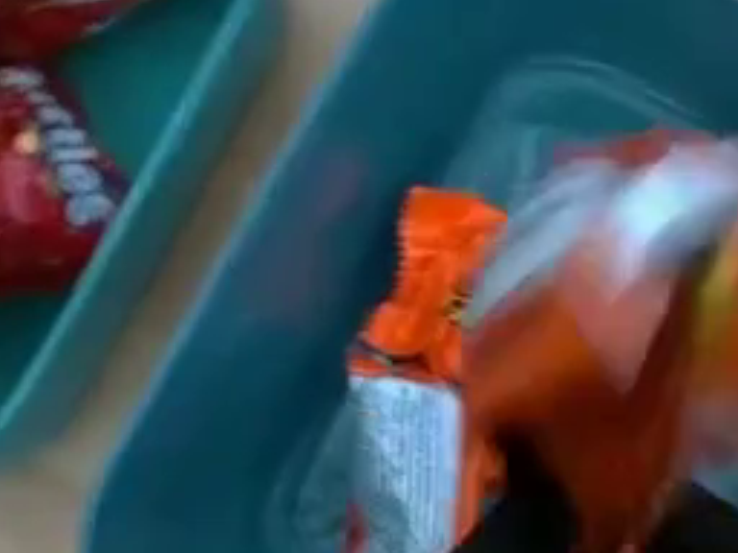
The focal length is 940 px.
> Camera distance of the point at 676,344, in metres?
The camera is 0.086 metres from the point at 676,344.
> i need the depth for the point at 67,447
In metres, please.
Somewhere near 0.278 metres.
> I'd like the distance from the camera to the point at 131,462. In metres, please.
The point at 131,462 sits about 0.195 metres away.
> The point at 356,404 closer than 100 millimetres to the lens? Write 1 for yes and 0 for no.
0
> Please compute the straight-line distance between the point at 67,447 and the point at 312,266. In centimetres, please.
10.1 centimetres
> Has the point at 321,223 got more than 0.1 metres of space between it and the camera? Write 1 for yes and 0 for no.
1
